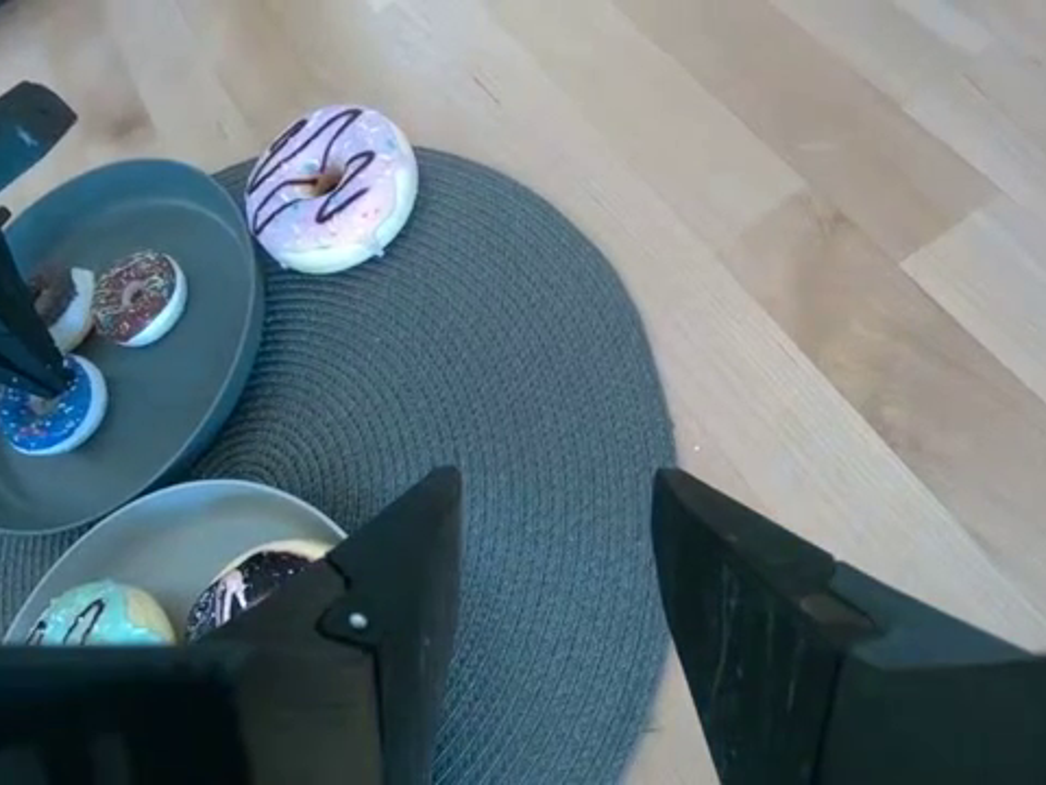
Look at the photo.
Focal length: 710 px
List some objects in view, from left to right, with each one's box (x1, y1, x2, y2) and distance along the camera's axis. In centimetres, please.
1. light gray bowl: [4, 480, 346, 643]; 30.2 cm
2. mint green donut: [26, 580, 177, 645]; 25.8 cm
3. brown sprinkled donut: [94, 251, 187, 347]; 34.0 cm
4. dark chocolate donut: [185, 541, 316, 641]; 25.4 cm
5. pink donut: [246, 105, 418, 273]; 31.3 cm

